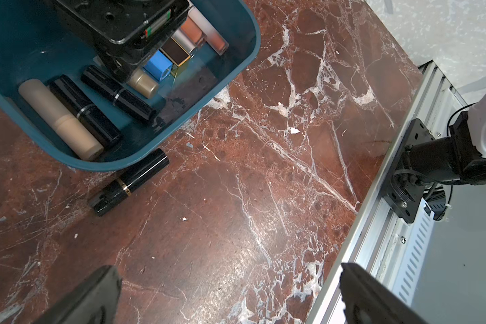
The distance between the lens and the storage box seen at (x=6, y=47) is 200 mm.
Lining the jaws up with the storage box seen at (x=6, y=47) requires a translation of 194 mm left and 71 mm up.
